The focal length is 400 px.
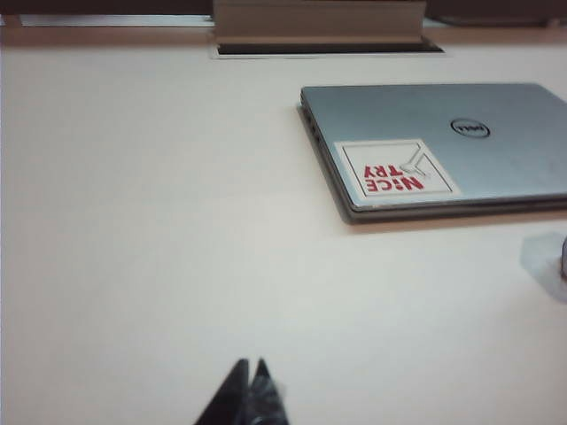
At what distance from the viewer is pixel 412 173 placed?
357 millimetres

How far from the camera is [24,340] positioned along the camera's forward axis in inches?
9.14

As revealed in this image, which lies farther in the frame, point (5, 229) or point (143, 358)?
point (5, 229)

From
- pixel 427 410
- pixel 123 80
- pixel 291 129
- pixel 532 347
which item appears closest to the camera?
pixel 427 410

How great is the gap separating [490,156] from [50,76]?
20.58 inches

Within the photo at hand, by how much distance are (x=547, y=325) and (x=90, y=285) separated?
301 millimetres

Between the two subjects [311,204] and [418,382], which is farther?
[311,204]

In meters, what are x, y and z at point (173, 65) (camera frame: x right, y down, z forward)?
(-0.164, -0.205, 0.561)

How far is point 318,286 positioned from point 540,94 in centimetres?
42.8

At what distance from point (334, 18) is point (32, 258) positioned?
0.599 m

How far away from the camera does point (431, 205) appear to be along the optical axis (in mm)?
329

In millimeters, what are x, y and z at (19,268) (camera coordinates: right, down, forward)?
(-183, 37, 272)

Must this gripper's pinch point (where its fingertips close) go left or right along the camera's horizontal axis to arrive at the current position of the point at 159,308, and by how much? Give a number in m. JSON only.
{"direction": "left", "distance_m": 0.074}

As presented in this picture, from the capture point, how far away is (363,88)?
1.608 ft

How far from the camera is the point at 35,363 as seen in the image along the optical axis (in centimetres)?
22.2

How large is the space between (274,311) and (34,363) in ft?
0.450

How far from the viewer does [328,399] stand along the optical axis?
0.714 feet

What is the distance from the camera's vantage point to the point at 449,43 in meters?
0.713

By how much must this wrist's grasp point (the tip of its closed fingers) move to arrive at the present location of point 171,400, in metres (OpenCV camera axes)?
(-0.053, 0.060, 0.117)

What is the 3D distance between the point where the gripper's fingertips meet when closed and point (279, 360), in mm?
146

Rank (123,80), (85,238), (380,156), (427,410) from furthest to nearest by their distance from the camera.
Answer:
(123,80), (380,156), (85,238), (427,410)

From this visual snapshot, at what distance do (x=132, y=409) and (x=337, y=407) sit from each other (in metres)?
0.106

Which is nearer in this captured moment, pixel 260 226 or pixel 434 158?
pixel 260 226

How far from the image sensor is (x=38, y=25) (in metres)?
0.652

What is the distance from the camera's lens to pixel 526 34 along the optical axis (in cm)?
78.7

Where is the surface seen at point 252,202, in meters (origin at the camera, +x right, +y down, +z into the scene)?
(-0.033, -0.010, 0.344)

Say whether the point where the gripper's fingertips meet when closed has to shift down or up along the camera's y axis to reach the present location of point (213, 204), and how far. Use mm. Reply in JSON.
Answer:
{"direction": "up", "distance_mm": 46}
